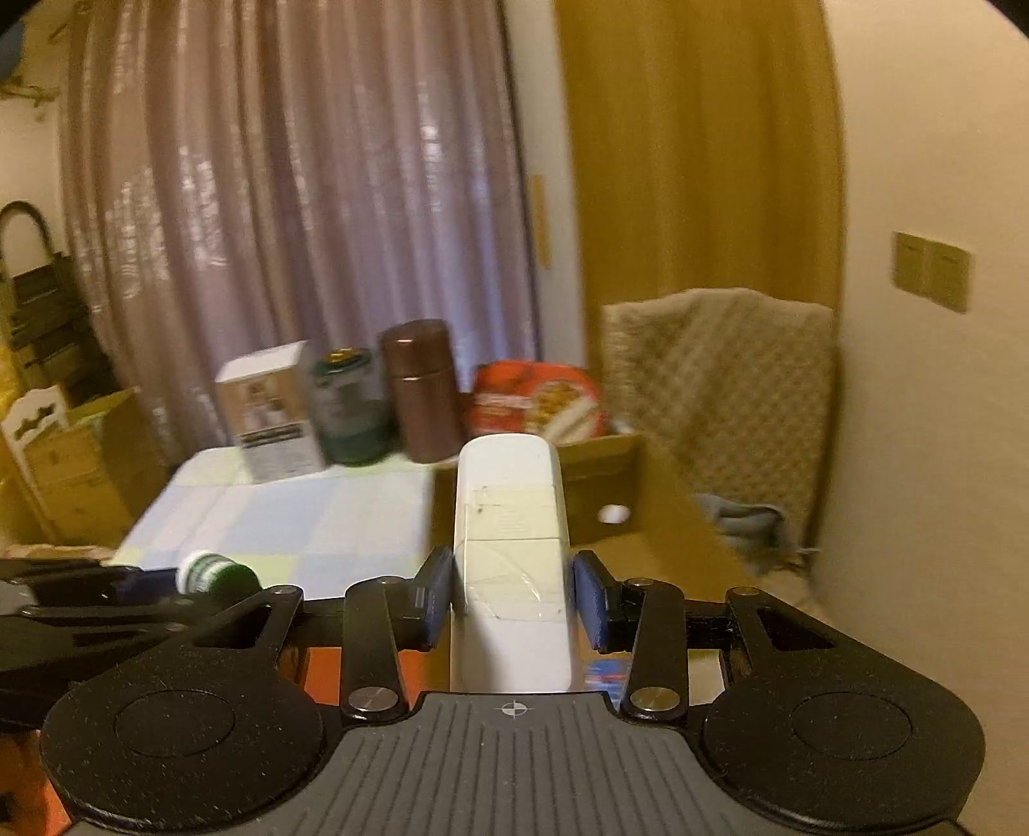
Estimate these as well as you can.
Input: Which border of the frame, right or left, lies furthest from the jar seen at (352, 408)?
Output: Right.
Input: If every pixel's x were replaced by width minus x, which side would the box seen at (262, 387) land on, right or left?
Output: Right.
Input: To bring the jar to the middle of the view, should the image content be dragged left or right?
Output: Right.
